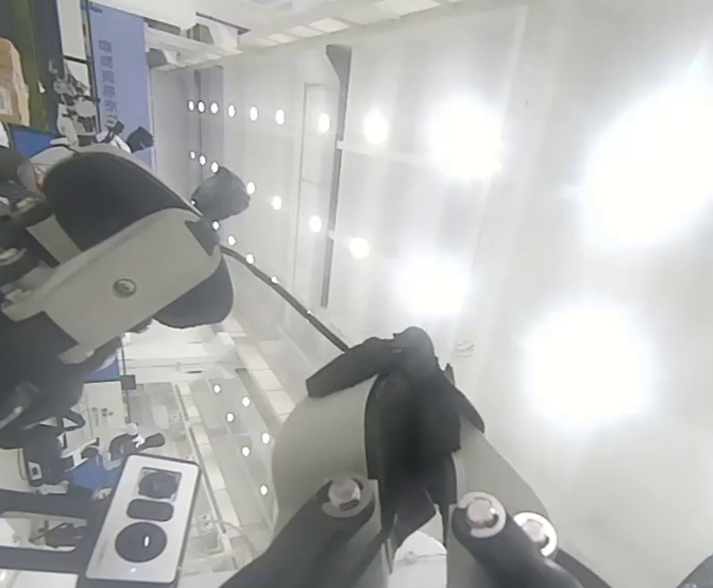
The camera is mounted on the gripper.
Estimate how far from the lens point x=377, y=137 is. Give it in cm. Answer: I'd estimate 642.9 centimetres.
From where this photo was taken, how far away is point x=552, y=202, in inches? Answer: About 178.8 inches from the camera.
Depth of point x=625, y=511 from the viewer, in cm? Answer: The depth is 378.6 centimetres.
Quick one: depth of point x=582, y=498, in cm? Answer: Somewhere near 411.5 centimetres.
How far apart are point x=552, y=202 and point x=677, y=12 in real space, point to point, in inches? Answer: Roughly 62.1 inches.
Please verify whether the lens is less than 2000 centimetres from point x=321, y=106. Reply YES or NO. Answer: YES.
